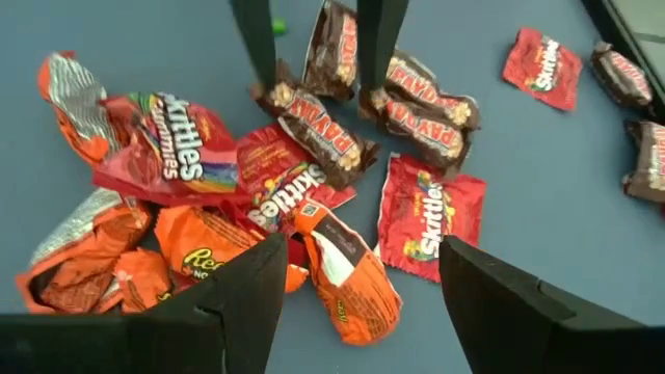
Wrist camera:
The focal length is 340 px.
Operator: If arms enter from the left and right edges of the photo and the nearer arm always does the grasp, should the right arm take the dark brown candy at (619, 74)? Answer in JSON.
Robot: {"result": "yes"}
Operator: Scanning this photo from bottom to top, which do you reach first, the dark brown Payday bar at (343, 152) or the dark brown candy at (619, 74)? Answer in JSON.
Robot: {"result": "the dark brown Payday bar"}
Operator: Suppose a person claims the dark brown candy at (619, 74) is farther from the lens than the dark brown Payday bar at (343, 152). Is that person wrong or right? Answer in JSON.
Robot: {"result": "right"}
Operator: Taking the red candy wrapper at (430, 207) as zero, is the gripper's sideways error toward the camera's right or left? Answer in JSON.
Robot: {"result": "left"}
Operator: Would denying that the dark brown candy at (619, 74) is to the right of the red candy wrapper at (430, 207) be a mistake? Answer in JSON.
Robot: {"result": "yes"}
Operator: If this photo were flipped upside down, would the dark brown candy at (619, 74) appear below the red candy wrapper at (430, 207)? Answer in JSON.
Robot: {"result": "yes"}
